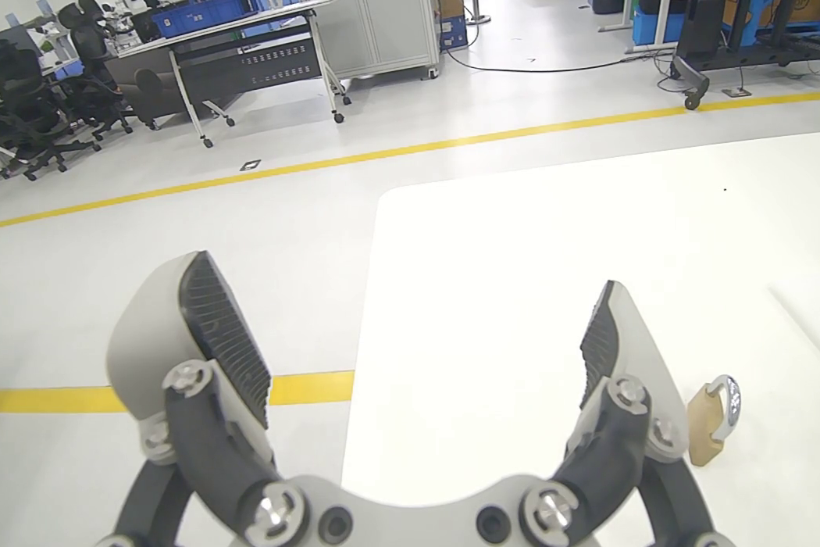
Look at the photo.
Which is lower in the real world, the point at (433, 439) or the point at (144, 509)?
the point at (433, 439)
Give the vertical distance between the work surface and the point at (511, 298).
approx. 0 mm
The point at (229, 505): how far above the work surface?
approx. 221 mm
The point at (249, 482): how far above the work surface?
approx. 220 mm
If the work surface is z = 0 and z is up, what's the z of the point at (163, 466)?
approx. 217 mm
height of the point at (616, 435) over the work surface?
approx. 206 mm
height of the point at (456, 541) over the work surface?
approx. 218 mm
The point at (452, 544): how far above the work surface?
approx. 218 mm
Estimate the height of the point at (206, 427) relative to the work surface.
approx. 223 mm
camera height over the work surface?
approx. 289 mm
